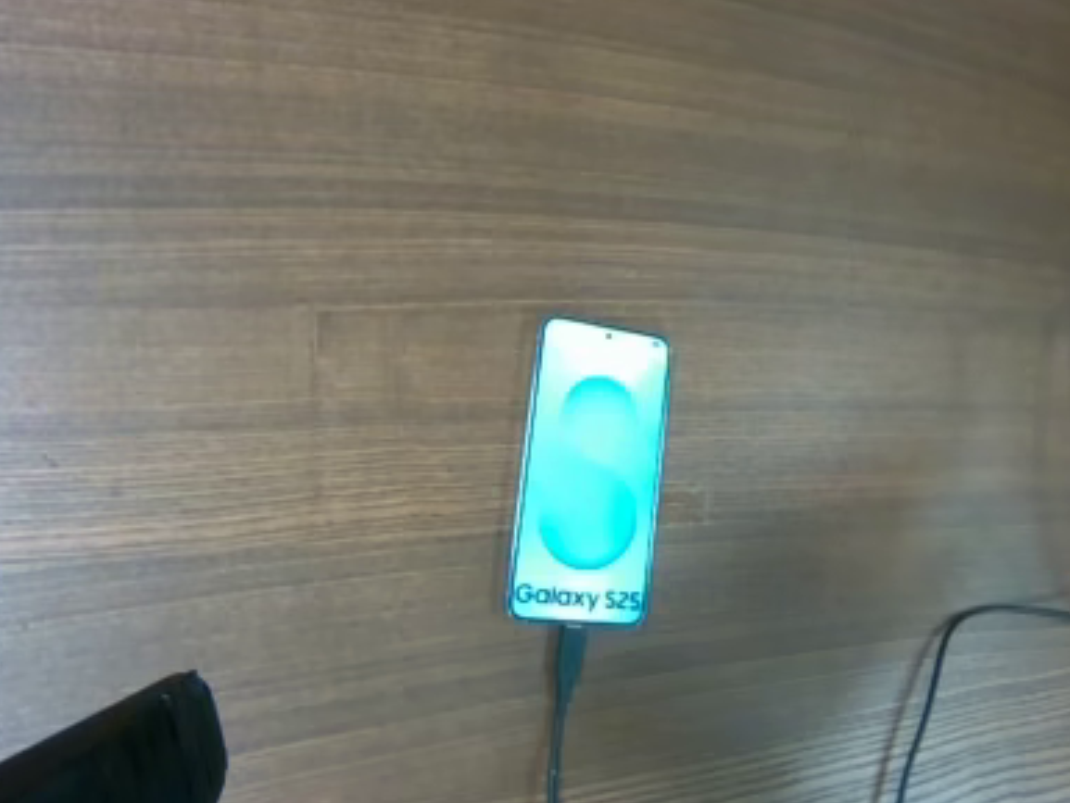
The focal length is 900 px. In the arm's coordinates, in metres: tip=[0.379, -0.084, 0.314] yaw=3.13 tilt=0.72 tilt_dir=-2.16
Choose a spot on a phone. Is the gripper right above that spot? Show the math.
Phone: at (598, 407)
Spot straight below the gripper: (341, 569)
Gap right in the image ≈ 0.116 m
Gap up in the image ≈ 0.077 m
Image right, in the arm's axes = (cos(yaw), sin(yaw)) = (cos(3.13), sin(3.13)) = (-1.000, 0.012)
Image up, in the arm's axes = (-sin(yaw), cos(yaw)) = (-0.012, -1.000)
Move = gap right * image right + gap up * image up = 0.116 * (-1.000, 0.012) + 0.077 * (-0.012, -1.000) = (-0.117, -0.076) m
Goal = tip + move = (0.379, -0.084) + (-0.117, -0.076) = (0.262, -0.160) m
Length of the move = sqrt((-0.117)^2 + (-0.076)^2) = 0.140 m
Lined up (within 0.02 m)? 0.140 >= 0.02, so no
